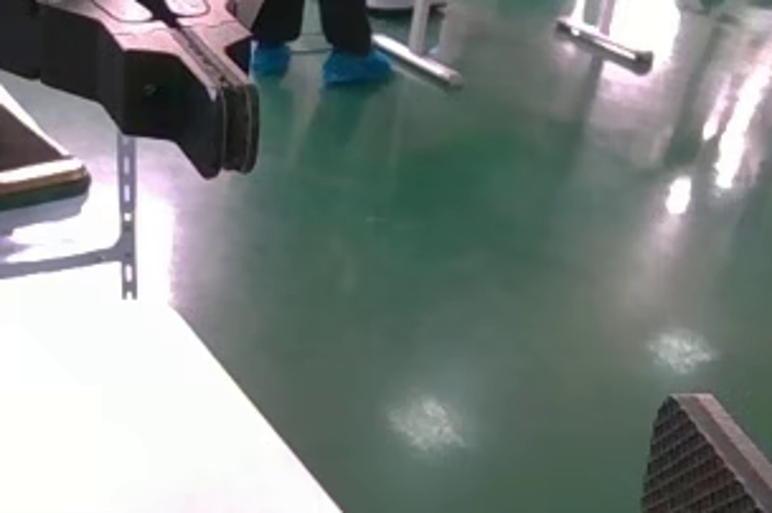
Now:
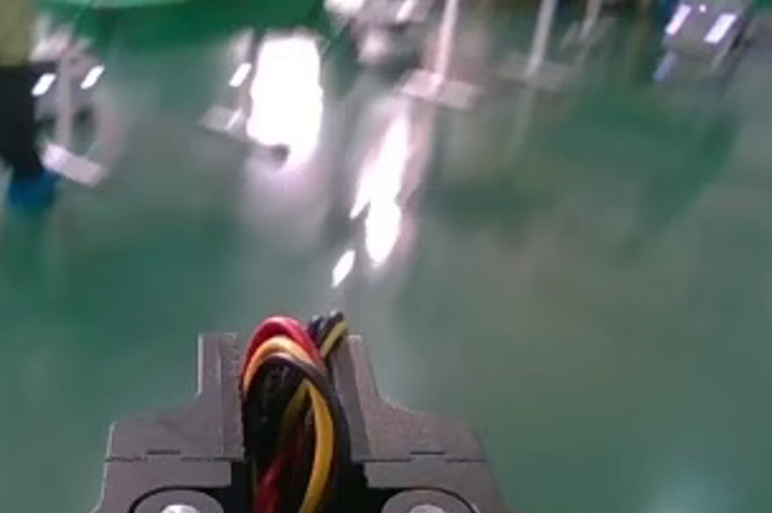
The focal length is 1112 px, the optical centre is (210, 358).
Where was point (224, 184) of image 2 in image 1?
[576, 89]
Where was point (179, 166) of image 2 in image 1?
[527, 67]
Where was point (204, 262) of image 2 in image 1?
[551, 169]
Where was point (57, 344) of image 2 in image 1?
[396, 233]
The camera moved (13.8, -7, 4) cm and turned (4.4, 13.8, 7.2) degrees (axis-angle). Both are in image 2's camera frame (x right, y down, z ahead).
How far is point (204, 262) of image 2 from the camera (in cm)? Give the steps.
Match in image 1: (551, 169)
Lens distortion: small
Without the rotation = (551, 169) rotated by (-4.4, -13.8, -7.2) degrees = (252, 239)
Parallax in x = 252 - 204 = 48 px
Pixels from centre = 252 - 210 = 42 px
Depth = (focal length × move right - pixels from centre × move ahead) / parallax = (1112 × 13.8 - 42 × 4) / 48 = (15345.6 - 168) / 48 = 15177.6 / 48 = 316.2 cm
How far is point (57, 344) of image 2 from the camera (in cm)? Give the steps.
Match in image 1: (396, 233)
Lens distortion: small
Without the rotation = (396, 233) rotated by (-4.4, -13.8, -7.2) degrees = (115, 315)
Parallax in x = 115 - 57 = 58 px
Pixels from centre = 115 - 210 = -95 px
Depth = (focal length × move right - pixels from centre × move ahead) / parallax = (1112 × 13.8 - (-95) × 4) / 58 = (15345.6 - (-380)) / 58 = 15725.6 / 58 = 271.1 cm
